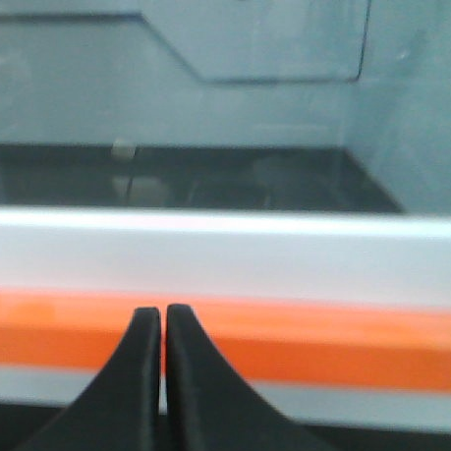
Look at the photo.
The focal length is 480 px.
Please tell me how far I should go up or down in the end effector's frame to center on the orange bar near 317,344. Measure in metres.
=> down: 0.029
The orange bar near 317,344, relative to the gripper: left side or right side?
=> right
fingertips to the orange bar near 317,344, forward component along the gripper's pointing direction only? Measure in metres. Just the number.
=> 0.038
